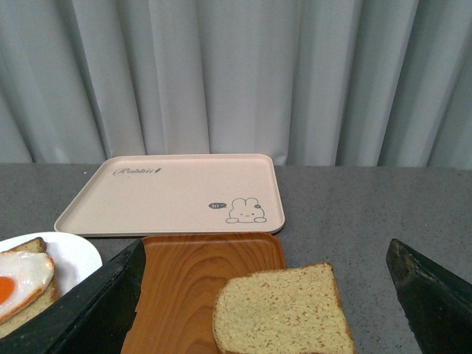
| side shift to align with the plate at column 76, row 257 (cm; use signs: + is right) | -23 |
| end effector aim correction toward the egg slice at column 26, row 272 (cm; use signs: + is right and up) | -26, -20 |
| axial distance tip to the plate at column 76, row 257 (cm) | 21 |
